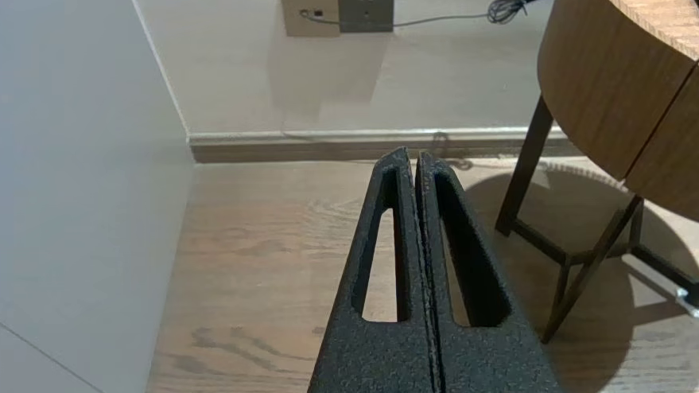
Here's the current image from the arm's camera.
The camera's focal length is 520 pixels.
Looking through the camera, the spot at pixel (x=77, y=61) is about 662 millimeters away.
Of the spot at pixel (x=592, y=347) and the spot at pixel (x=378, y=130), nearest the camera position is the spot at pixel (x=592, y=347).
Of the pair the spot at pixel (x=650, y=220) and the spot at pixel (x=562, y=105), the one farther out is the spot at pixel (x=650, y=220).
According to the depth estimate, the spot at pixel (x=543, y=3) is 831 millimeters from the camera.
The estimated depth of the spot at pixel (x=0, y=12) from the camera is 517 millimeters.
